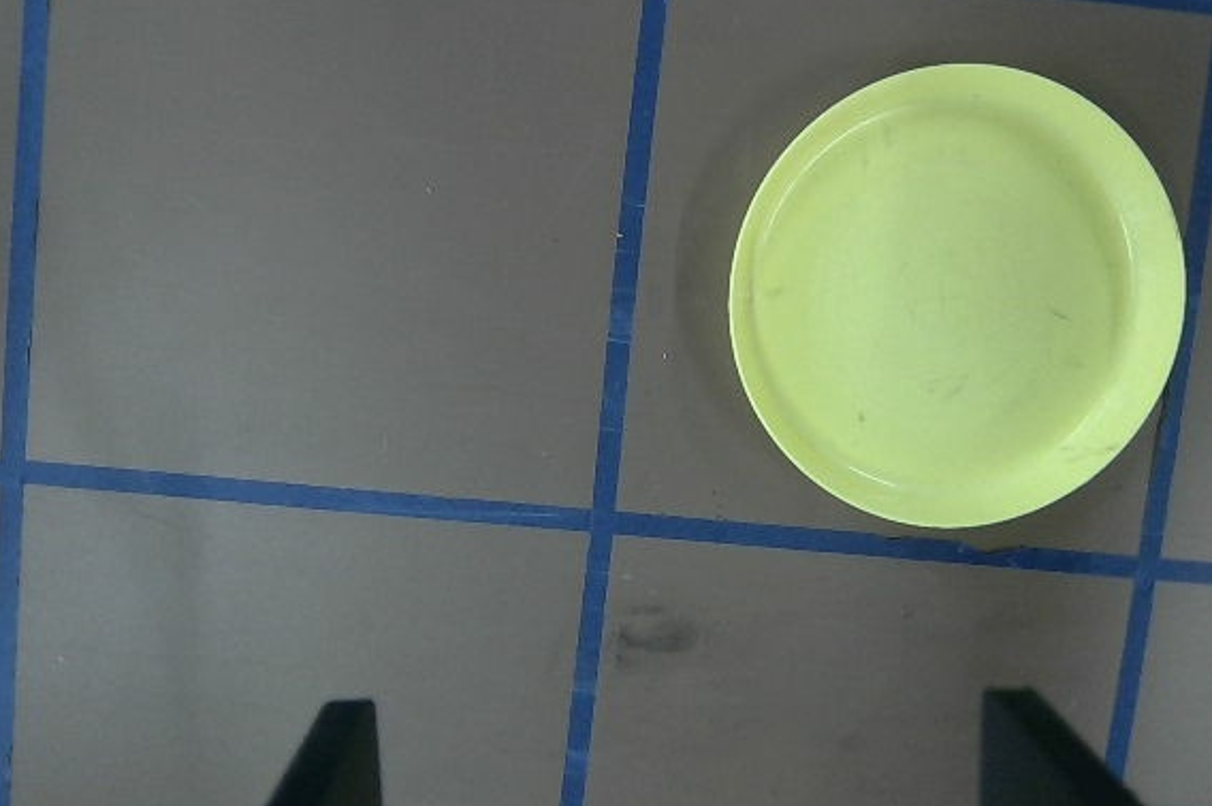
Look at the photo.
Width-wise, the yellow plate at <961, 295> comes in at 18.4 centimeters.
